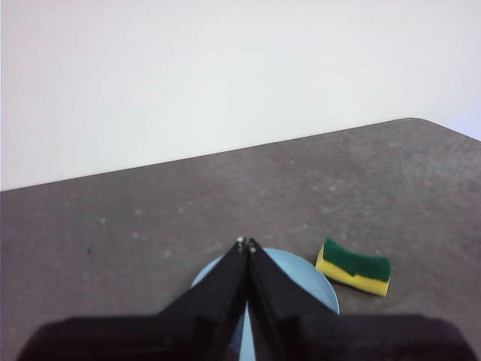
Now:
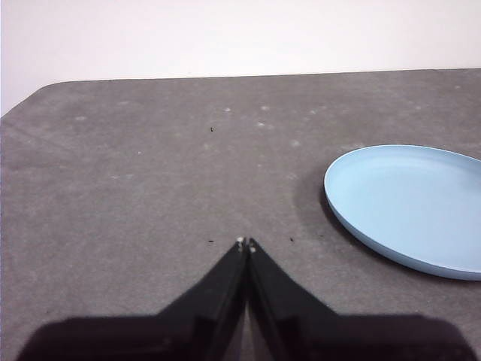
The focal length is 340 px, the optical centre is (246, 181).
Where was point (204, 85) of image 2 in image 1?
[77, 189]
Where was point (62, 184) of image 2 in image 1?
out of view
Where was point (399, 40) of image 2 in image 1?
[245, 125]
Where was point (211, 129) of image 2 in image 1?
[88, 251]
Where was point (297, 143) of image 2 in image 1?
[168, 253]
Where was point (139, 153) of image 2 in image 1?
[20, 298]
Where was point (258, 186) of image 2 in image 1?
hidden
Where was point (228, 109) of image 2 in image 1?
[103, 220]
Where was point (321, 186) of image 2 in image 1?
hidden
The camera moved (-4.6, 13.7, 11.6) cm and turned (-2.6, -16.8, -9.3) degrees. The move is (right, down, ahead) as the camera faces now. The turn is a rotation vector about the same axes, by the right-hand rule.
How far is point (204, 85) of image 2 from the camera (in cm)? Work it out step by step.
Same point in image 1: (77, 189)
Lens distortion: small
Without the rotation = (77, 189) rotated by (2.6, 16.8, 9.3) degrees = (190, 156)
Disparity in y = 156 - 85 = 71 px
Pixels from centre = 156 - 181 = -25 px
Depth = (focal length * move down - pixels from centre * move ahead) / disparity = (340 * 13.7 - (-25) * 11.6) / 71 = (4658 - (-290)) / 71 = 4948 / 71 = 69.7 cm
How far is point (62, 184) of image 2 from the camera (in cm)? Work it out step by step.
Same point in image 1: out of view, so can't triangulate
Depth by eye: about 38.4 cm
